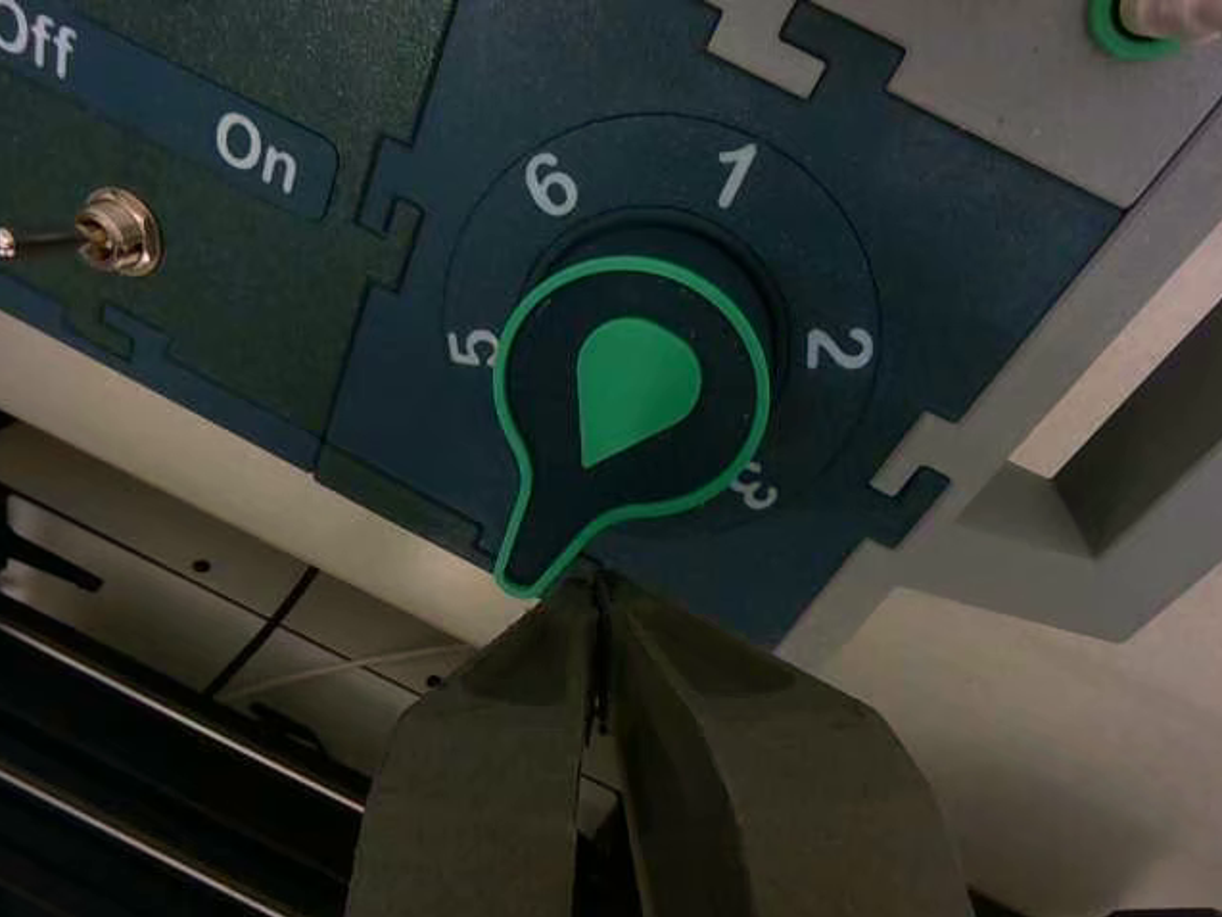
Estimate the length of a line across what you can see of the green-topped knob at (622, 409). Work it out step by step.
True size ≈ 4.1 cm
Edges: (498, 411), (770, 408)
Size in pixels = √((770 - 498)² + (411 - 408)²) = 272 px
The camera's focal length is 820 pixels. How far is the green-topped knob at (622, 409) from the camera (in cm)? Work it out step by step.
Distance = focal length × true size / size in pixels = 820 × 4.1 / 272 = 12.4 cm
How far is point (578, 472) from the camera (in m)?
0.129
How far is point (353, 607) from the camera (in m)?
0.455
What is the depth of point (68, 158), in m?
0.152
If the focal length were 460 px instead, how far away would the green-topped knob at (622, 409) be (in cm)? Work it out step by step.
Distance = focal length × true size / size in pixels = 460 × 4.1 / 272 = 6.9 cm
